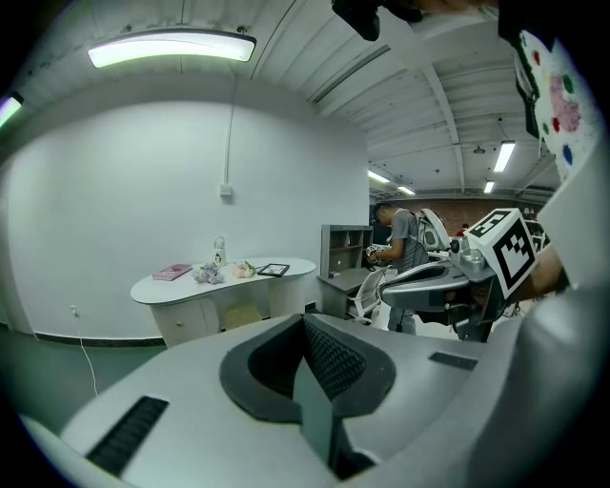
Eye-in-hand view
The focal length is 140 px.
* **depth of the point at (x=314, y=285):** 165 cm
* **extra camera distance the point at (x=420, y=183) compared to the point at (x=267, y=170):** 252 cm
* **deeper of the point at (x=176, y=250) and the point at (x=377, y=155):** the point at (x=377, y=155)
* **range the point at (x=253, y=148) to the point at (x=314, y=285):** 156 cm
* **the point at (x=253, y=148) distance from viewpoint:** 109 cm
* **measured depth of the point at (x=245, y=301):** 126 cm
